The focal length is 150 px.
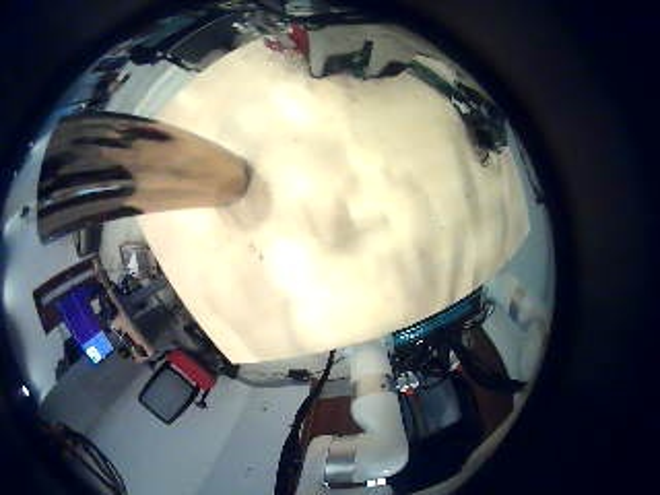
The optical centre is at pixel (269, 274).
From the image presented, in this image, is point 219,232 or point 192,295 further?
point 192,295

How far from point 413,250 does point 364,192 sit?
0.132 metres

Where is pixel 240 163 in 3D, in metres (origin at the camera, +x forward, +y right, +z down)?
(0.204, -0.050, -0.172)

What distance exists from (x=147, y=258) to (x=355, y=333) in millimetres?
1892

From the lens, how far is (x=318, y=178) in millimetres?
213

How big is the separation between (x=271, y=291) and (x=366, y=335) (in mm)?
229

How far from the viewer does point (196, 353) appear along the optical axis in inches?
45.58

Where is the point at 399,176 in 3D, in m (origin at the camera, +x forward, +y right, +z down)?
(0.170, 0.199, -0.155)

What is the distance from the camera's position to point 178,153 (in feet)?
0.348

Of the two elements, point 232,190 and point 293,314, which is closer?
point 232,190

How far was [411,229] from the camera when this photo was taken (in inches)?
7.65

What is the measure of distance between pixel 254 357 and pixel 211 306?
198 millimetres

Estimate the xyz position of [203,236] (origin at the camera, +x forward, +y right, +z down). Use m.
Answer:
(0.312, -0.151, -0.084)

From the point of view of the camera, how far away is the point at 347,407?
1.053 m

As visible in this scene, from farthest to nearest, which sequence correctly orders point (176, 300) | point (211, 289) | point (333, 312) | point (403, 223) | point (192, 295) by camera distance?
point (176, 300), point (192, 295), point (211, 289), point (333, 312), point (403, 223)

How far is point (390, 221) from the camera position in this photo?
202mm

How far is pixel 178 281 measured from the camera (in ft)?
1.283

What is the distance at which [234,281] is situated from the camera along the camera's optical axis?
0.333 meters

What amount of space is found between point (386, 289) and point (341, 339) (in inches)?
5.77

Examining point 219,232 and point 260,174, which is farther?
point 219,232

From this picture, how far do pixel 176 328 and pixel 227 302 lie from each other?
1850 millimetres

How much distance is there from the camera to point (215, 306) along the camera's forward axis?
38.1 centimetres

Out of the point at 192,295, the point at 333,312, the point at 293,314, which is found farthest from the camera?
the point at 192,295
